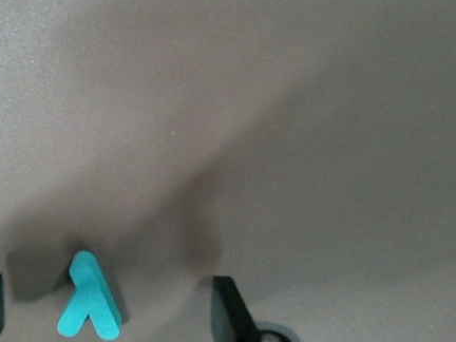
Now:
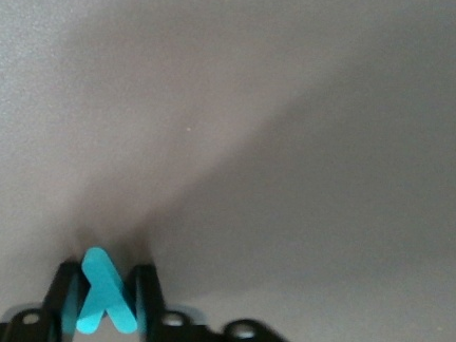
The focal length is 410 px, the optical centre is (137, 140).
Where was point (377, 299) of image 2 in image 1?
[367, 298]
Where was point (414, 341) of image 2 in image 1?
[405, 339]
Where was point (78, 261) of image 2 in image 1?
[66, 267]
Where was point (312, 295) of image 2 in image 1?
[303, 296]
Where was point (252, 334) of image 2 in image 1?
on the gripper
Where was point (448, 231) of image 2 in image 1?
[437, 229]
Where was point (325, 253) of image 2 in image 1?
[314, 254]
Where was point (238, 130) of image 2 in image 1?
[223, 133]
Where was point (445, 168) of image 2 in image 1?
[433, 166]
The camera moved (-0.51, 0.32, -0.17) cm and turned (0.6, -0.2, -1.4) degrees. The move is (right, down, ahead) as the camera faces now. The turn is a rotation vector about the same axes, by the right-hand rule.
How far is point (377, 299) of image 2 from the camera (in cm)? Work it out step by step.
Match in image 1: (367, 298)
Lens distortion: small
Corrected for the turn = (367, 298) rotated by (-0.6, 0.2, 1.4) degrees = (366, 309)
Parallax in x = 366 − 377 = -11 px
Pixels from centre = 366 − 137 = 229 px
Depth = (focal length × move right − pixels from centre × move ahead) ÷ parallax = (410 × (-0.51) − 229 × (-0.17)) ÷ (-11) = (-209.1 − (-38.93)) ÷ (-11) = -170.17 ÷ (-11) = 15.5 cm
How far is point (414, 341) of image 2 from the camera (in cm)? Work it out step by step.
Match in image 1: (405, 339)
Lens distortion: small
Corrected for the turn = (405, 339) rotated by (-0.6, 0.2, 1.4) degrees = (403, 351)
Parallax in x = 403 − 414 = -11 px
Pixels from centre = 403 − 137 = 266 px
Depth = (focal length × move right − pixels from centre × move ahead) ÷ parallax = (410 × (-0.51) − 266 × (-0.17)) ÷ (-11) = (-209.1 − (-45.22)) ÷ (-11) = -163.88 ÷ (-11) = 14.9 cm
